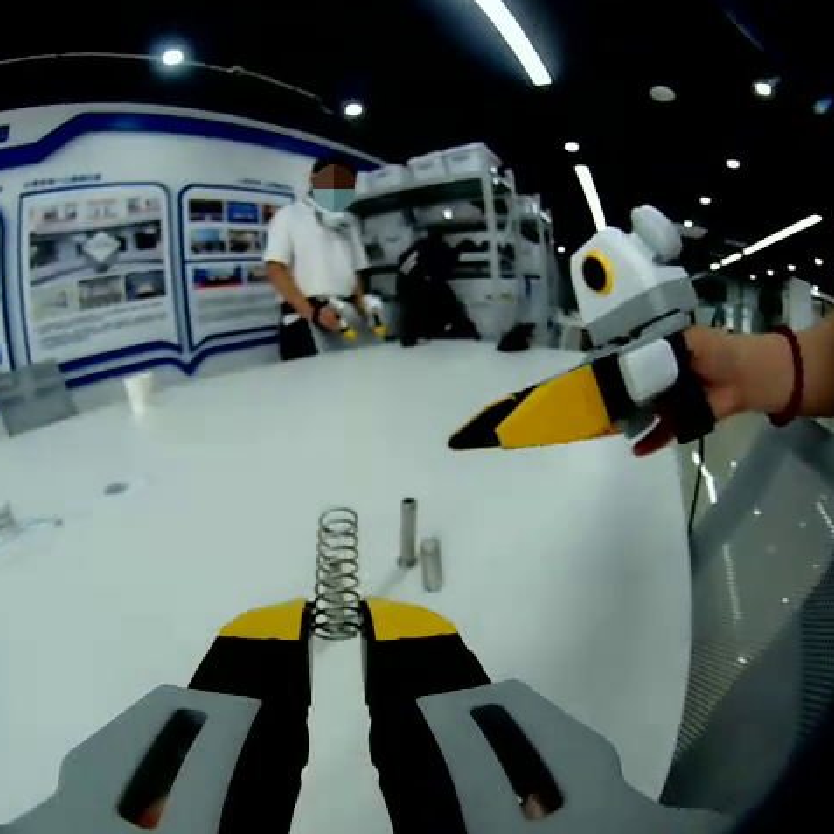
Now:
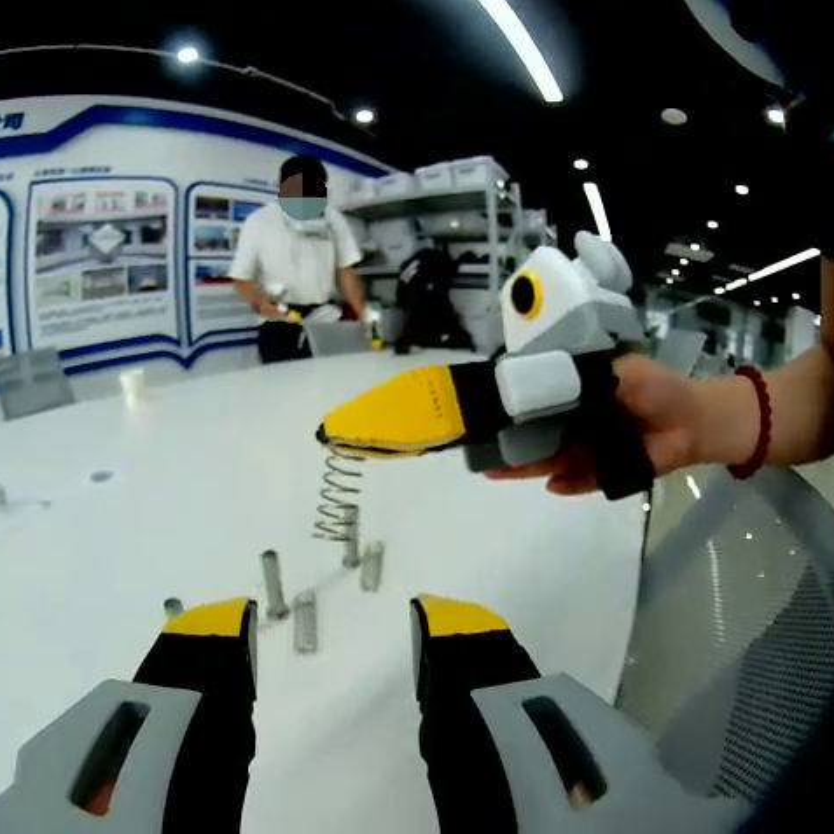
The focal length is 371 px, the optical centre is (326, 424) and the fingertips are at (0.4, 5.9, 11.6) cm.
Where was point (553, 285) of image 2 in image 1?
[620, 262]
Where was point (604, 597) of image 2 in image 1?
[662, 572]
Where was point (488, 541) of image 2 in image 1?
[543, 526]
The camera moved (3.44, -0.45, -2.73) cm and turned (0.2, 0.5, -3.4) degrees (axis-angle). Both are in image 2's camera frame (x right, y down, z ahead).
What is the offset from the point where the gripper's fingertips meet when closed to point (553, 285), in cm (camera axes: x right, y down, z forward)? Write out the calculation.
In image 1: (620, 262)
Lens distortion: too large to triangulate
Depth ~ 15.2 cm
Right of the camera ~ 11.5 cm
Down from the camera ~ -7.0 cm
From the fingertips = (right, down, depth) - fingertips = (11.5, -7.0, 15.2) - (0.4, 5.9, 11.6) = (11.1, -12.9, 3.6) cm
Would the fingertips close on that exact spot? no
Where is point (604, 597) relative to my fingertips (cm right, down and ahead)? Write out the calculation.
In image 1: (662, 572)
Lens distortion: too large to triangulate
Depth ~ 22.0 cm
Right of the camera ~ 23.3 cm
Down from the camera ~ 14.4 cm
From the fingertips = (right, down, depth) - fingertips = (23.3, 14.4, 22.0) - (0.4, 5.9, 11.6) = (22.9, 8.5, 10.4) cm
Would the fingertips close on that exact spot? no
